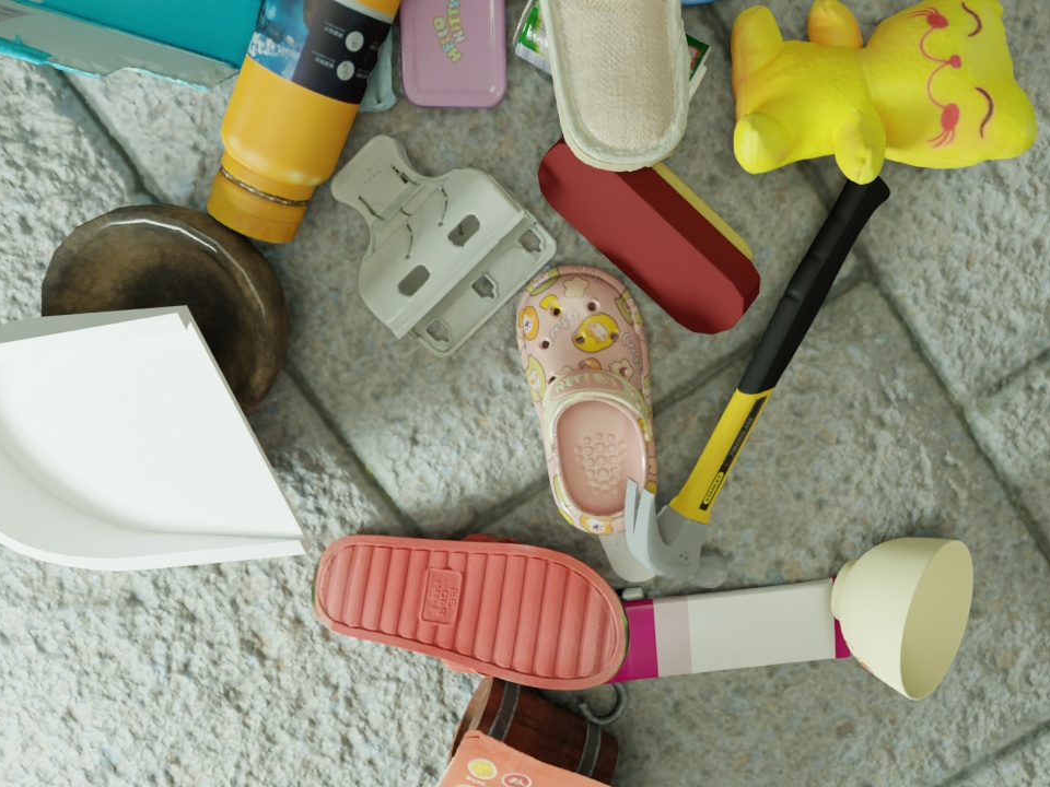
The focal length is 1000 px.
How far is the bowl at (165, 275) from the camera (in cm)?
69.8
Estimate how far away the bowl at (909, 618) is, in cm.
74.2
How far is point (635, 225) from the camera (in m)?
0.67
